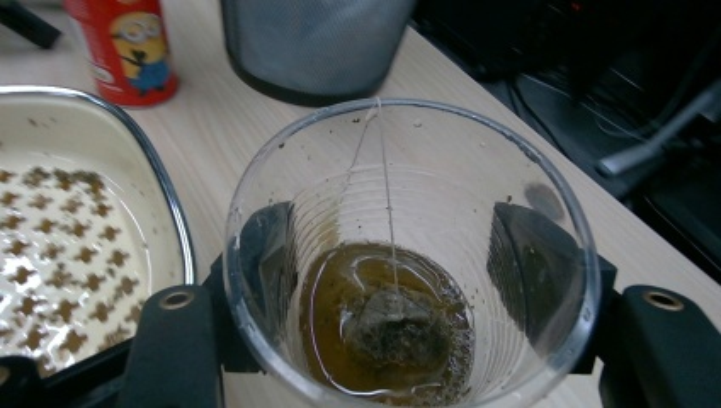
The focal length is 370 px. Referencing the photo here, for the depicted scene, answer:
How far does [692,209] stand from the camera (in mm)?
773

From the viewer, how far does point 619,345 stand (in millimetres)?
64

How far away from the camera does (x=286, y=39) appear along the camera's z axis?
0.329 meters

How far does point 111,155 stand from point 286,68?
0.727 ft

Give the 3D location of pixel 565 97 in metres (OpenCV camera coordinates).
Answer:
(1.022, -0.527, 1.828)

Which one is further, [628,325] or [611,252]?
[611,252]

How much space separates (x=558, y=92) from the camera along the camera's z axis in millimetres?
1846

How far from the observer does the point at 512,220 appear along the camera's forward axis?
0.103m

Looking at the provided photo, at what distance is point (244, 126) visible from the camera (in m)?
0.343

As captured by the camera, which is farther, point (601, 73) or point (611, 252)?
point (601, 73)

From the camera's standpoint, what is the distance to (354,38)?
334mm

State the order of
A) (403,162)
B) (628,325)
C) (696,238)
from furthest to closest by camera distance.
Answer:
1. (696,238)
2. (403,162)
3. (628,325)

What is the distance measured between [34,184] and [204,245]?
0.383ft

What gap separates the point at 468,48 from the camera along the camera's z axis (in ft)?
5.725

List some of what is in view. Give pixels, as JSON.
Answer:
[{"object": "teabag", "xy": [395, 327]}]

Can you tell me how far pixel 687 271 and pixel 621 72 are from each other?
1983 millimetres

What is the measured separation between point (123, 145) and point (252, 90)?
0.240 metres

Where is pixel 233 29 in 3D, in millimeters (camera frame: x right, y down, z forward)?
(-118, -163, 345)
